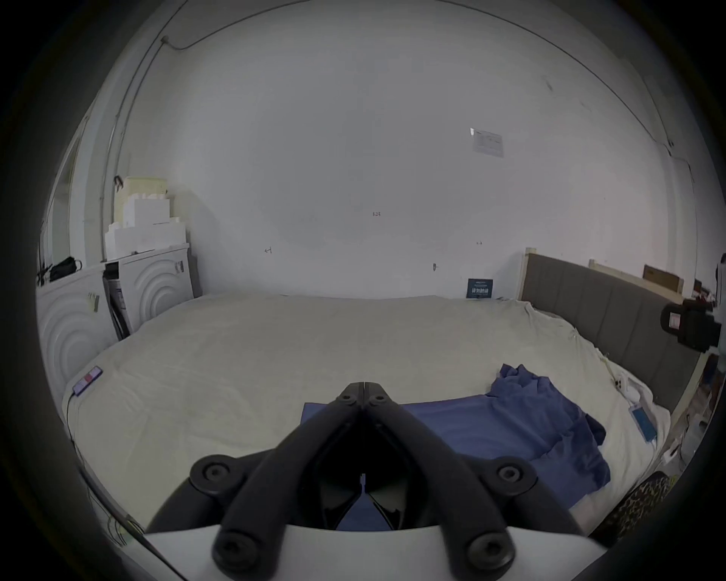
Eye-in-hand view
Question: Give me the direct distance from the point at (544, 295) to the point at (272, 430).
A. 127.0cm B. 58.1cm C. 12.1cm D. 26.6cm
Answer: A. 127.0cm

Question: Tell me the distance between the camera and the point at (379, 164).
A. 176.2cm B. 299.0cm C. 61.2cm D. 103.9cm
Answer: D. 103.9cm

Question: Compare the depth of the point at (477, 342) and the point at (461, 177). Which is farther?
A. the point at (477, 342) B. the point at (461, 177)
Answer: B. the point at (461, 177)

